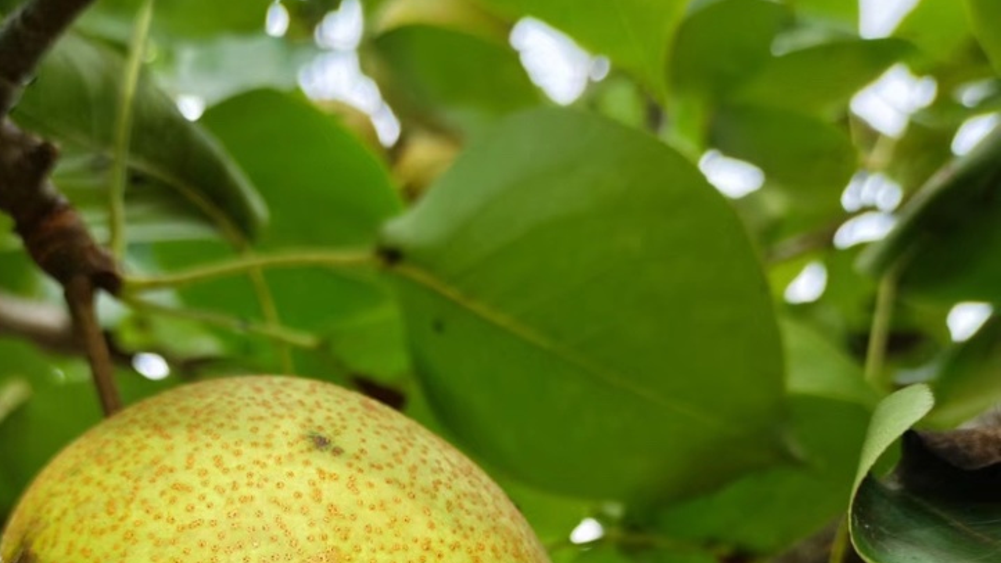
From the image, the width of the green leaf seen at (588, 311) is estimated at 5.2cm.
